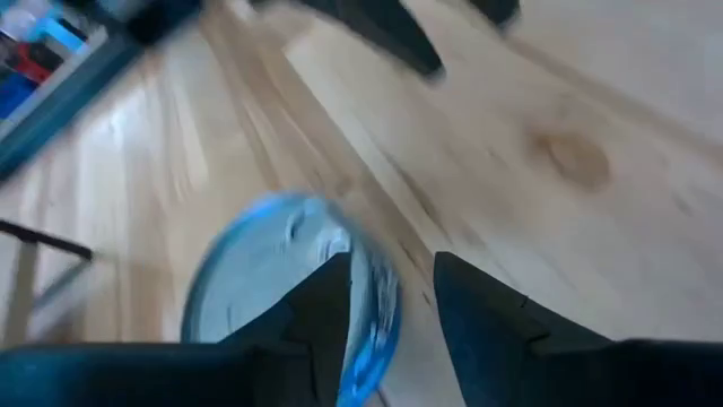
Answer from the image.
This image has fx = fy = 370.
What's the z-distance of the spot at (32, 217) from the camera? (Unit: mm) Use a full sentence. The camera sees the spot at (32, 217) at a depth of 351 mm.
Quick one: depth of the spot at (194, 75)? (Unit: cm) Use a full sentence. The distance between the lens and the spot at (194, 75) is 32.3 cm.
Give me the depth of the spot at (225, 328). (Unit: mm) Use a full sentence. The spot at (225, 328) lies at roughly 142 mm from the camera.
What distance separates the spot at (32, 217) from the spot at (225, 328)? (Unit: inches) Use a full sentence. The spot at (32, 217) and the spot at (225, 328) are 13.4 in apart.
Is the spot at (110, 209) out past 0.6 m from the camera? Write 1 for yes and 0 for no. 0
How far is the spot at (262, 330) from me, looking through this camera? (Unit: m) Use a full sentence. The distance from the camera to the spot at (262, 330) is 0.060 m.
